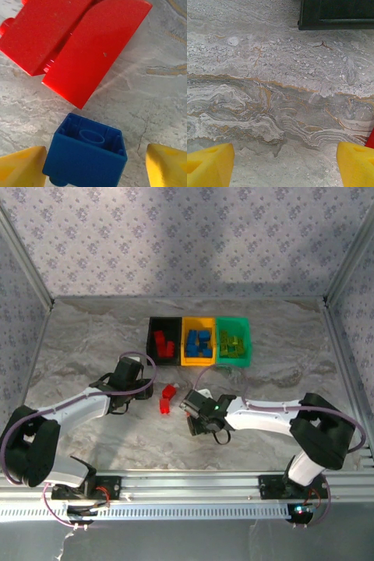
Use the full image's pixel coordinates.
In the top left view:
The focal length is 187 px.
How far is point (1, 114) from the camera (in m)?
0.108
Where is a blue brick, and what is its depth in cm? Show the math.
Position in the image: (87, 157)
Opposite edges: (50, 144), (123, 170)
Apparent size = √((123 − 50)² + (170 − 144)²) = 77 px
Real size ≈ 3.0 cm
Distance from the camera = focal length × real size ÷ apparent size = 187 × 3.0 ÷ 77 = 7.3 cm
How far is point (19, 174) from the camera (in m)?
0.064
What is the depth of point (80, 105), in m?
0.077
